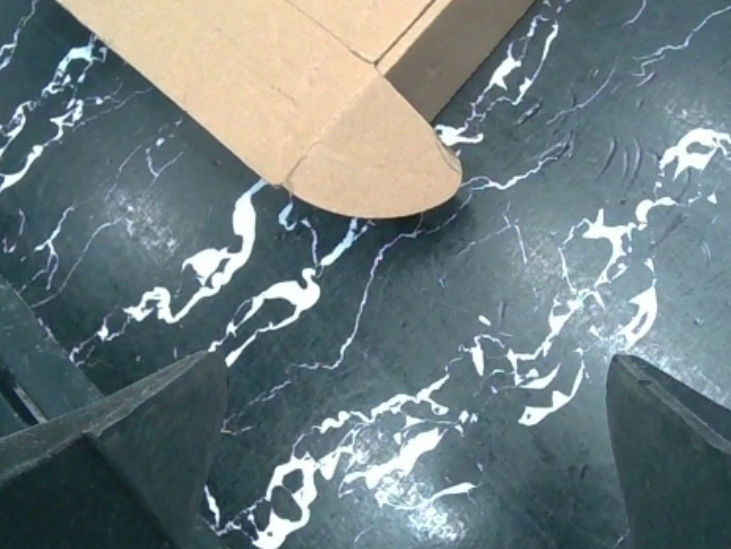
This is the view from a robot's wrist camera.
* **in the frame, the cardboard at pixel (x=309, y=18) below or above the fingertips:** Above
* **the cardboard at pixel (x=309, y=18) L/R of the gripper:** Left
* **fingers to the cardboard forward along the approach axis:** 169 mm
